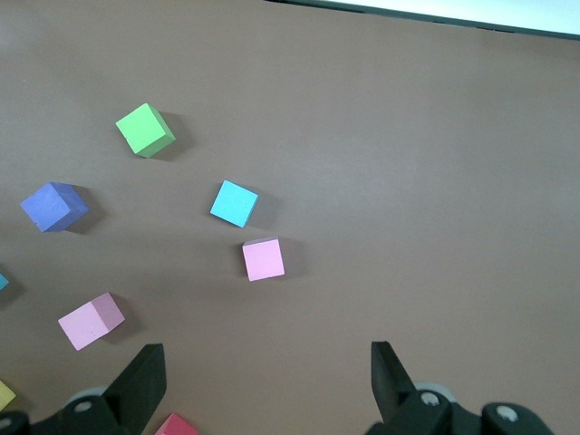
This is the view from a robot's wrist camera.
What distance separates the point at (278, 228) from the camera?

Roughly 63.4 cm from the viewpoint.

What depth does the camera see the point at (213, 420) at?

Approximately 64.5 cm.

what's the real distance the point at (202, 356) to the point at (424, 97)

Somewhere around 62.2 cm.

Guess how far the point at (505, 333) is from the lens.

The depth is 65.5 cm.

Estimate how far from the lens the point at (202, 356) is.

About 64.0 cm.

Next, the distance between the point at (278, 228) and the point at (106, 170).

Estimated: 32.4 cm.

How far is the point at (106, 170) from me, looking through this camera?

About 62.2 cm from the camera.

